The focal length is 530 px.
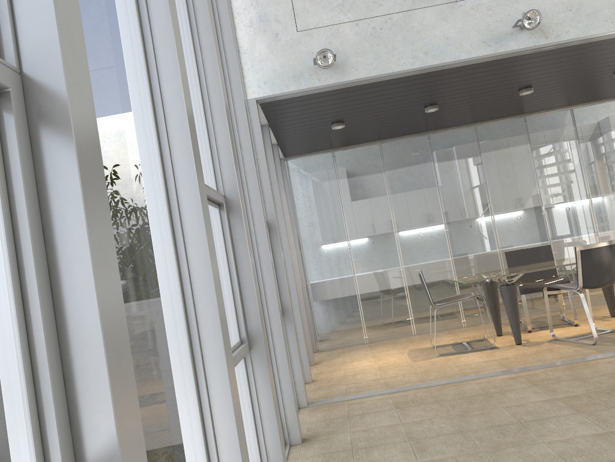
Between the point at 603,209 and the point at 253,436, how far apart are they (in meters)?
6.40

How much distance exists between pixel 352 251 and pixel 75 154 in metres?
6.42

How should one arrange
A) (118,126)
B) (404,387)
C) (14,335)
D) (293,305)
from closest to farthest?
(14,335), (118,126), (404,387), (293,305)

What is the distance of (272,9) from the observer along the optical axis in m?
4.72

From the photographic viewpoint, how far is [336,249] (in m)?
7.31

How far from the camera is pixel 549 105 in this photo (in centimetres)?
697

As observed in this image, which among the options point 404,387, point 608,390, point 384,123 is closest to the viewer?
point 608,390

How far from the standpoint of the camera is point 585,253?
497 centimetres

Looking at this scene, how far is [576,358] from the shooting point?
4522 mm

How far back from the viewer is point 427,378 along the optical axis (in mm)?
4783

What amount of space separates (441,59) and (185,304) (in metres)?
3.65

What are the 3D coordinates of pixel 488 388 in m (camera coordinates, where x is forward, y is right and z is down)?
(4.14, 1.41, 1.22)

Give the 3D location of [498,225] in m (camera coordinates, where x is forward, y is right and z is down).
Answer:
(7.26, 2.60, -0.08)

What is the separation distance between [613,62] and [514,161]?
6.49 ft

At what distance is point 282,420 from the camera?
3.60m

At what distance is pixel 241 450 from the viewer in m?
1.82

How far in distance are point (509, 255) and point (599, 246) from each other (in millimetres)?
1701

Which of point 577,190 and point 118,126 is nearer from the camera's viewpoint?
point 118,126

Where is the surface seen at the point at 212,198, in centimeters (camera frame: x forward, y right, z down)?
(252, -45, -15)

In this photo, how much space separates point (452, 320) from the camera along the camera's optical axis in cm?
718

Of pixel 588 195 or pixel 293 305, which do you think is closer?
pixel 293 305

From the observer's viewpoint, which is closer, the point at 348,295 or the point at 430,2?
the point at 430,2

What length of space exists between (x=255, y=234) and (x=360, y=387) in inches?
79.3
